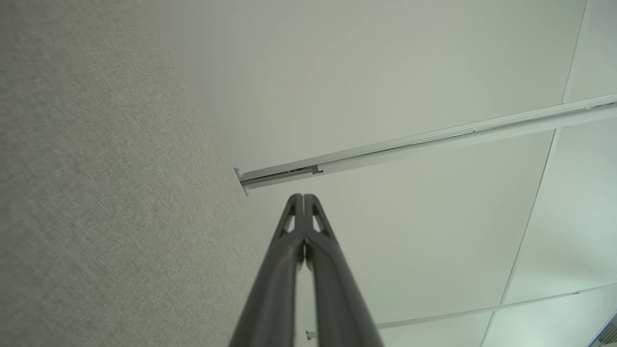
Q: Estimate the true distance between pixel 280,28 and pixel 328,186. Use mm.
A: 443 mm
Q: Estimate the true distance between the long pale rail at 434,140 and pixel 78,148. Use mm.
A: 727 mm
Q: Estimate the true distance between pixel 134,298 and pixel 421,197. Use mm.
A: 754 mm
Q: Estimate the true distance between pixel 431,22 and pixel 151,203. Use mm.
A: 674 mm
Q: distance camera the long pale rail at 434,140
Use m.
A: 0.660 m
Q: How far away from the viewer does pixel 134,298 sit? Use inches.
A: 7.9 in
